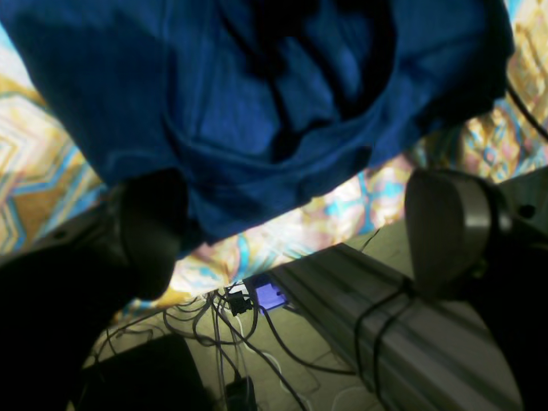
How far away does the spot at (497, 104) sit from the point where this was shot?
The depth is 22.5cm.
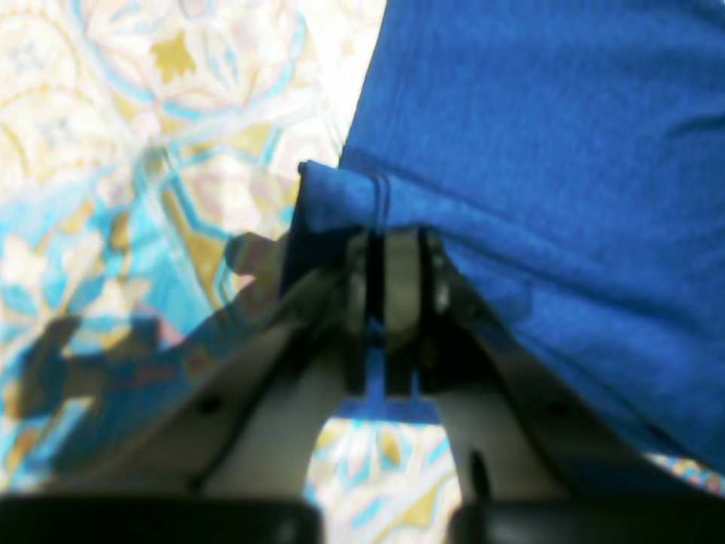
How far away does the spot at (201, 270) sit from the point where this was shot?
The depth is 16.7cm.
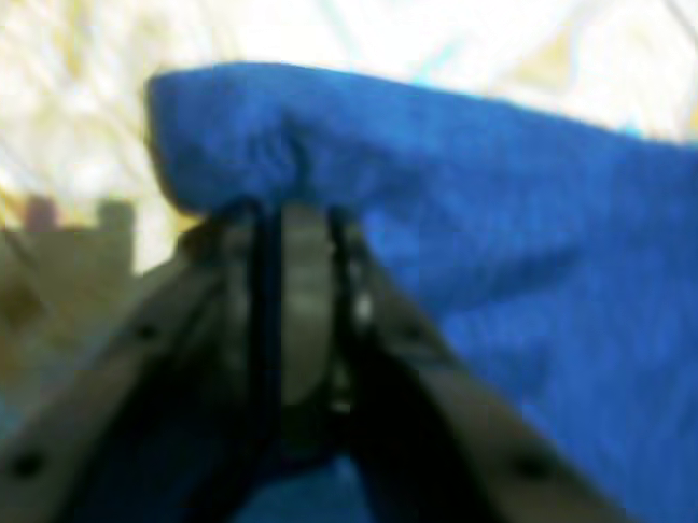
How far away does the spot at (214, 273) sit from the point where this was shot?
The depth is 9.6cm.
